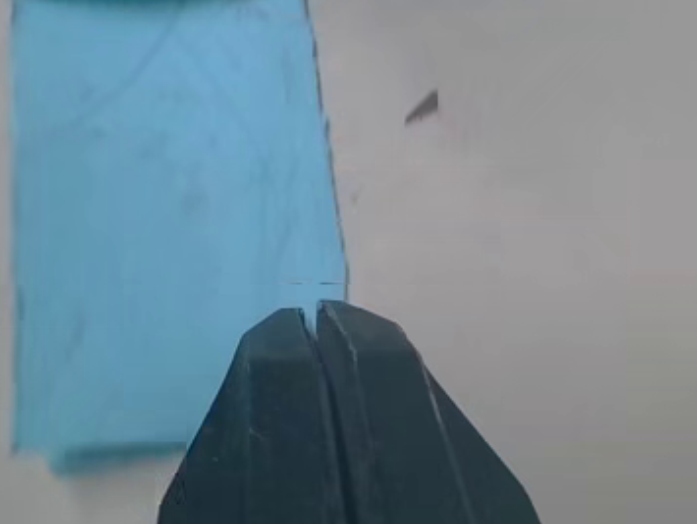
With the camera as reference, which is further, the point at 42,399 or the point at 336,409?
the point at 42,399

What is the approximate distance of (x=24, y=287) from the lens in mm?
114

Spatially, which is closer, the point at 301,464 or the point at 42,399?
the point at 301,464

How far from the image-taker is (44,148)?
124 millimetres

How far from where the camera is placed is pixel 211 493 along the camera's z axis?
0.211 ft

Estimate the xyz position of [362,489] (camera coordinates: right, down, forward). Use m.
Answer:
(0.001, 0.019, 0.064)

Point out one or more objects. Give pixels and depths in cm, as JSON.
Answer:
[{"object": "angle", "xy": [161, 236], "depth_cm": 11.7}]

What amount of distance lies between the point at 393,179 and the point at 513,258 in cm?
2.3

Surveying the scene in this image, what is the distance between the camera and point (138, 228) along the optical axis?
0.117 m

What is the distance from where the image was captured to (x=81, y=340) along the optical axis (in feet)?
0.361

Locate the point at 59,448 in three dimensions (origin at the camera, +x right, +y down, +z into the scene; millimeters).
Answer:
(-41, 26, 105)

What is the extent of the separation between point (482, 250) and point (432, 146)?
2.0 cm

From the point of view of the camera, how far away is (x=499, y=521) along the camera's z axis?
0.216 ft

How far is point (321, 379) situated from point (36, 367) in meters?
0.055

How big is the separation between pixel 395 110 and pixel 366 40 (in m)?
0.016

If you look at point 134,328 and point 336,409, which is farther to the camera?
point 134,328

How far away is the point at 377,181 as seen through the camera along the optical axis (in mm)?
129

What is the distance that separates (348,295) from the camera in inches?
4.70
